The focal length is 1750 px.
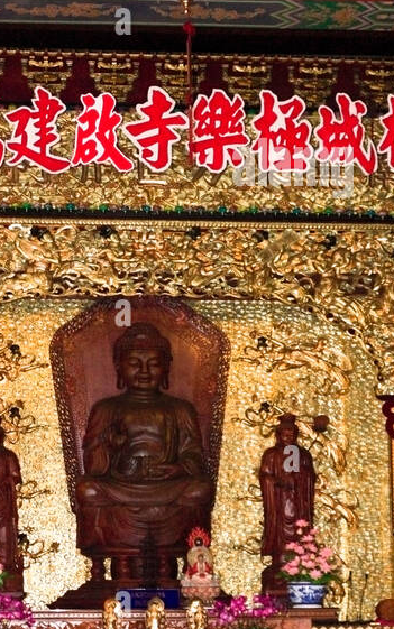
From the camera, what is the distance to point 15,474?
1185 cm

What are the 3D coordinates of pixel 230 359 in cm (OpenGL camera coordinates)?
(24, -31, -1228)

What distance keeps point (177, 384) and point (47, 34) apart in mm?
2638

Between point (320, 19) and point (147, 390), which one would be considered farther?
point (147, 390)

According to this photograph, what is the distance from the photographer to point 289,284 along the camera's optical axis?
12.0 metres

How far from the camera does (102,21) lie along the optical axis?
9.73 meters

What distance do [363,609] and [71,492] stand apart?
84.0 inches

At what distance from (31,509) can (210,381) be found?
1507mm

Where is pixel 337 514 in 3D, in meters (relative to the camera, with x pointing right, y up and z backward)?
(0.95, -1.35, -11.88)

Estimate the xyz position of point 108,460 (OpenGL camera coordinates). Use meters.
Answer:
(-0.60, -0.99, -12.03)

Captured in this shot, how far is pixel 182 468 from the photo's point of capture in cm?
1195

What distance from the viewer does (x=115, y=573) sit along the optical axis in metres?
11.8

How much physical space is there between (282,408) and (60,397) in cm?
155

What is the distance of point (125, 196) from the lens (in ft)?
38.9

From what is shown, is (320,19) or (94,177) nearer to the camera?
(320,19)

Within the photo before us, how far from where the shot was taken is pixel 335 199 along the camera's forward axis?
11.9 meters

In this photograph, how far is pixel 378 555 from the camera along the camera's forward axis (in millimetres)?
11820

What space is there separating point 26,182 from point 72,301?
901 millimetres

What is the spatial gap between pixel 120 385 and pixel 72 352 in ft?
1.35

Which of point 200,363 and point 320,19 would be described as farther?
point 200,363

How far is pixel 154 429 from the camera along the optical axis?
12023 mm
